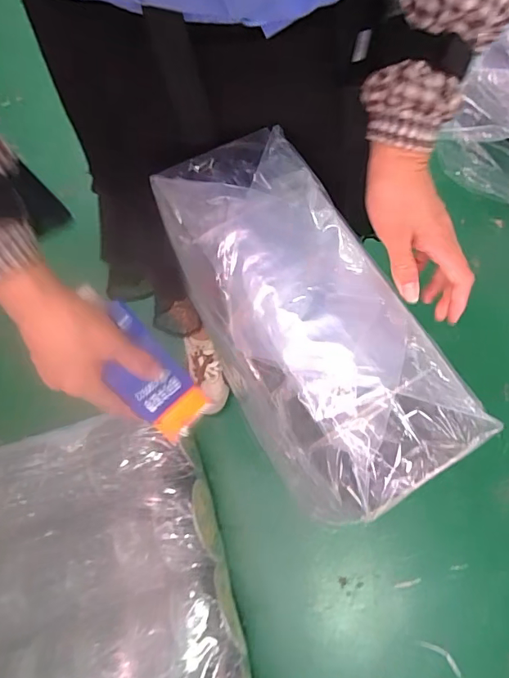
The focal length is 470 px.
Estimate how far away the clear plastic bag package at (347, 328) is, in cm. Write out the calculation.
Opposite edges: (175, 168), (417, 490)
True size ≈ 41.3 cm
Size in pixels = sqrt((417 - 175)^2 + (490 - 168)^2) = 403 px
Depth = focal length * true size / size in pixels = 470 * 41.3 / 403 = 48.2 cm
